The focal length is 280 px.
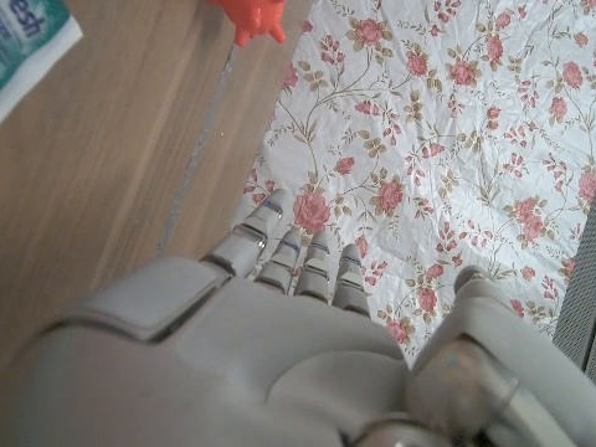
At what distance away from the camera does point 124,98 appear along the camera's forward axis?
0.629 feet

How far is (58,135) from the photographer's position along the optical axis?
15.9 centimetres

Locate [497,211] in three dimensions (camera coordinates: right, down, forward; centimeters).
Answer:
(48.4, -2.7, 60.7)

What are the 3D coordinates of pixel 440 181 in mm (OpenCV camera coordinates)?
(333, -90, 604)

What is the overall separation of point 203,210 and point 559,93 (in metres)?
0.87

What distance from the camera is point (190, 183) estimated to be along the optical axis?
0.32 meters

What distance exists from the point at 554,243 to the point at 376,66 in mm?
597

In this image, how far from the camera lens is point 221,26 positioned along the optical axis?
0.27 meters

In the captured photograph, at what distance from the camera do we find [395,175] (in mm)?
600

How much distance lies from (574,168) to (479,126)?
283 mm

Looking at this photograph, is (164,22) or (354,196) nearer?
(164,22)

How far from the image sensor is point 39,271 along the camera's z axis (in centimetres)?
17.6

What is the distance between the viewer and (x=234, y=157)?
437 mm

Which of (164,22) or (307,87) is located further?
(307,87)

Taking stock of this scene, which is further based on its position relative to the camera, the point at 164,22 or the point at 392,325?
the point at 392,325

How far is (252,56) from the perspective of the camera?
36.9 cm

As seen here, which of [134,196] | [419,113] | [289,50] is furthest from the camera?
[419,113]

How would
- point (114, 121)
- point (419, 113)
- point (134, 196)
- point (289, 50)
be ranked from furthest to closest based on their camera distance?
1. point (419, 113)
2. point (289, 50)
3. point (134, 196)
4. point (114, 121)

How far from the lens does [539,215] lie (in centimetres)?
60.8

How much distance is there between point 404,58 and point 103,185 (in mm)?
633

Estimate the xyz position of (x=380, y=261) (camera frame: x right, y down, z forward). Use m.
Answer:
(0.188, 0.079, 0.596)

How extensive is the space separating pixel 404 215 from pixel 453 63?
1.152 ft

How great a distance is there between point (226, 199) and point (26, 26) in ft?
1.18
